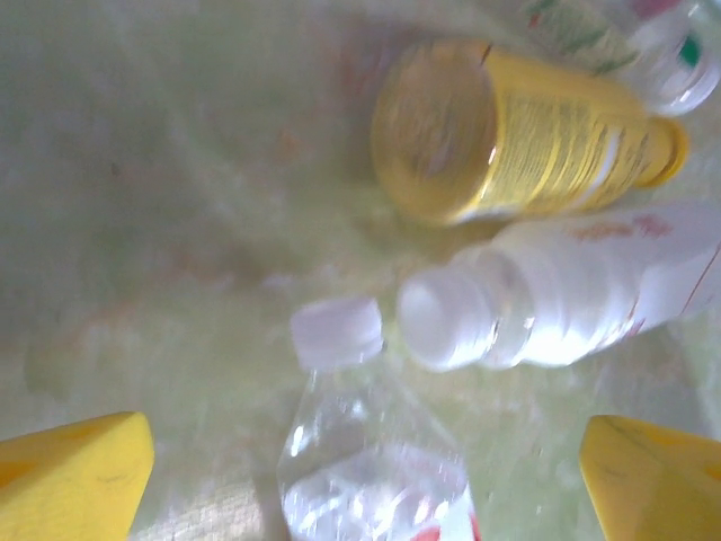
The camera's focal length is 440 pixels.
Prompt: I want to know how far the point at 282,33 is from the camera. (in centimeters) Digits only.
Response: 18.9

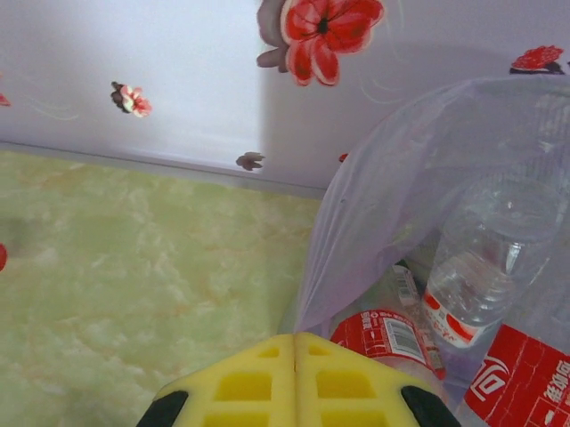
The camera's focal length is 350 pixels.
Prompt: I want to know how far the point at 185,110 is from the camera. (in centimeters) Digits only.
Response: 34.9

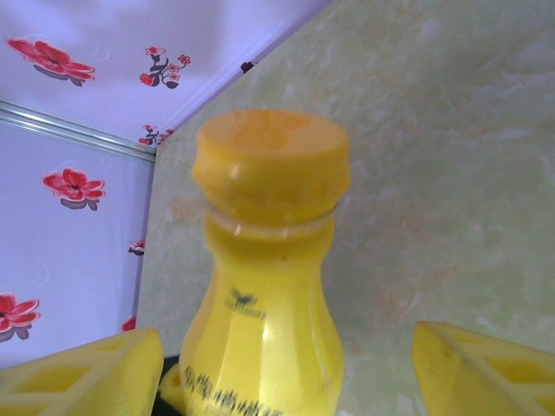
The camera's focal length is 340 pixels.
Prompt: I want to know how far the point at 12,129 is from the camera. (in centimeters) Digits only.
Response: 67.1

